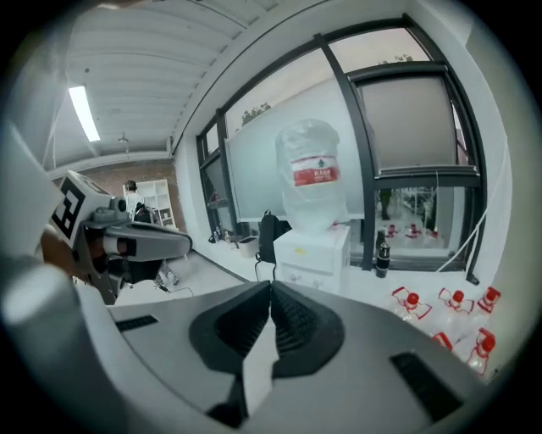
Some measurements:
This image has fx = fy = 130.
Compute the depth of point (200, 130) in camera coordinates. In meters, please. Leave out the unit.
2.02
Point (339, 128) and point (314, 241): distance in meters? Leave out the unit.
0.93
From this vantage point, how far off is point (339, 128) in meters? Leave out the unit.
0.80
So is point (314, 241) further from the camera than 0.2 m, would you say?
yes
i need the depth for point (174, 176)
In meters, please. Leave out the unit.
2.72
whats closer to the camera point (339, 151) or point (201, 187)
point (339, 151)
